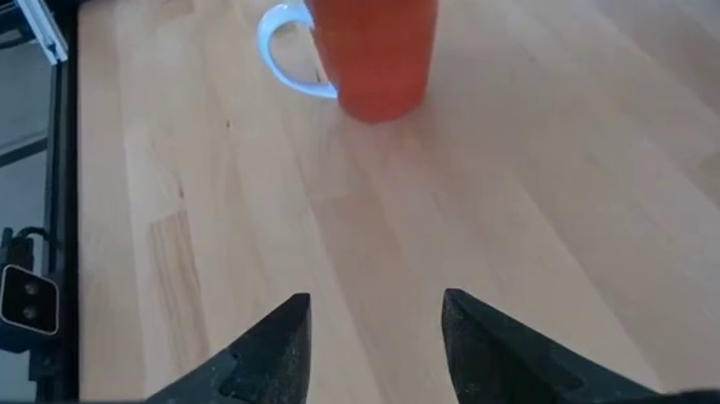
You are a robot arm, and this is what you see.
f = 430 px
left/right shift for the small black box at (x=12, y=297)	0.22 m to the left
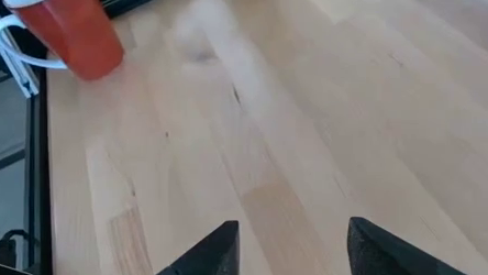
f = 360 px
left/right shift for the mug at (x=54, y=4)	0.25 m to the left
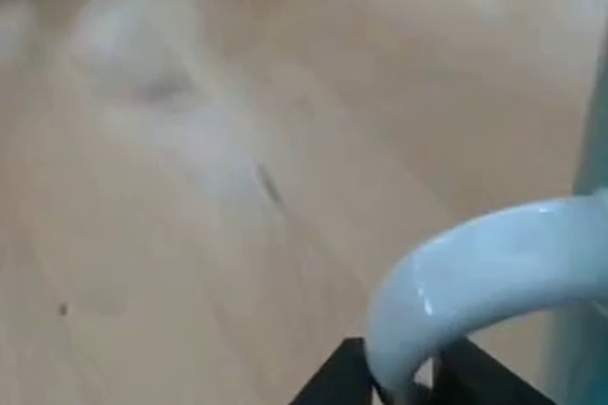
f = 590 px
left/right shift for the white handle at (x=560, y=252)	0.02 m to the right
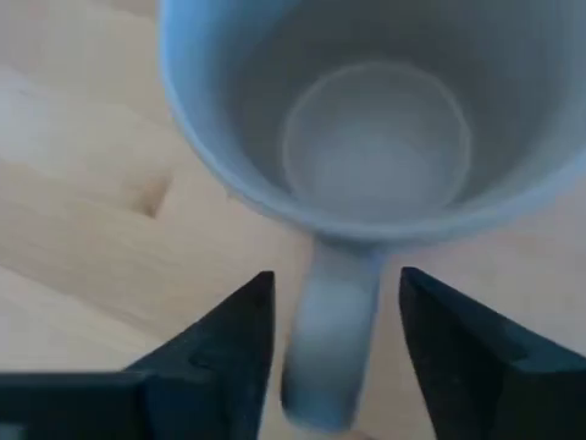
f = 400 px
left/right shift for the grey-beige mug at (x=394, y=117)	0.03 m to the right
